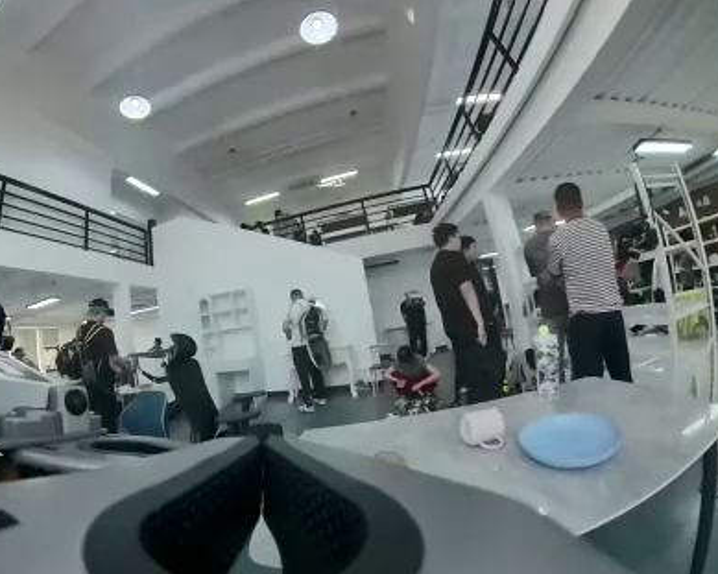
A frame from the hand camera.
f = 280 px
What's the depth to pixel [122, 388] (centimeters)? ~254.6 cm
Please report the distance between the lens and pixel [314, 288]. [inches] ~175.0 in
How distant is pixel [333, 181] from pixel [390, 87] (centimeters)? ~267.8 cm
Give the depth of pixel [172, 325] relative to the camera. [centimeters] ~413.9 cm
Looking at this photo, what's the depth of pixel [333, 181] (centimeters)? ~718.2 cm
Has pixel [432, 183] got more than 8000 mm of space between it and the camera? no
